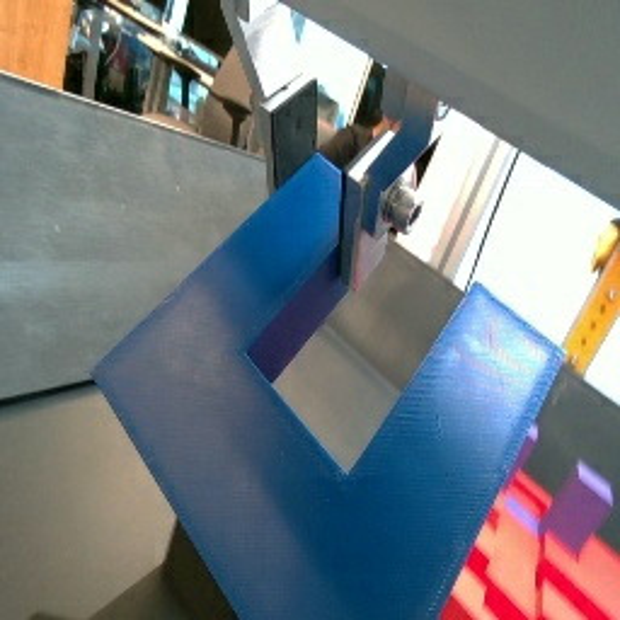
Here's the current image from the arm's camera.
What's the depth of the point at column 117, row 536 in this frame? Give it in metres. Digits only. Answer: 0.248
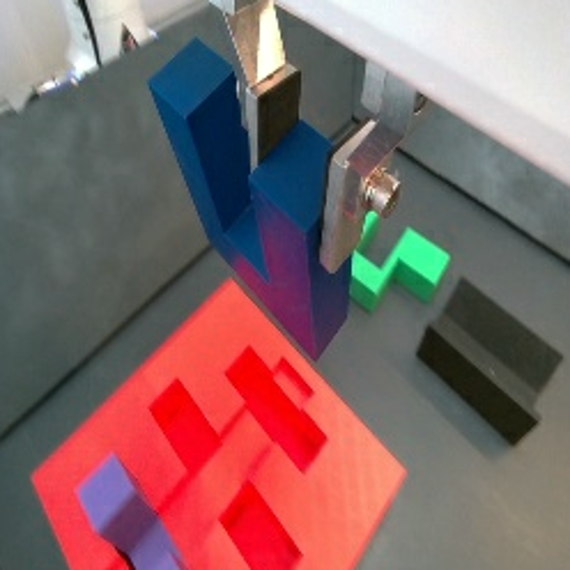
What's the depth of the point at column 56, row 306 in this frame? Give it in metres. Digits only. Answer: 0.398
